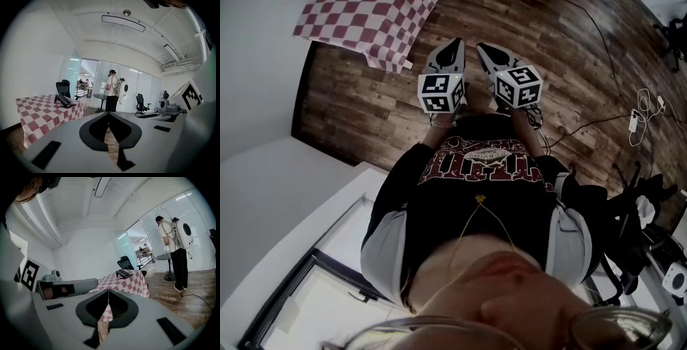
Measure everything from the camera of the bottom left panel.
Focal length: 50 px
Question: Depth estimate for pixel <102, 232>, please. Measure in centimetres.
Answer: It's about 187.0 cm away.

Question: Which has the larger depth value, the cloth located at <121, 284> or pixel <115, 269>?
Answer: Pixel <115, 269>, by depth.

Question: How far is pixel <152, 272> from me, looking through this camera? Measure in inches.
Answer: Close to 72.3 in.

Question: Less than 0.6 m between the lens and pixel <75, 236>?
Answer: No

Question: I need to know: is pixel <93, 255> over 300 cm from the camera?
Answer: No

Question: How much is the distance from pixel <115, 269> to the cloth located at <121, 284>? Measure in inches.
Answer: Around 51.2 in.

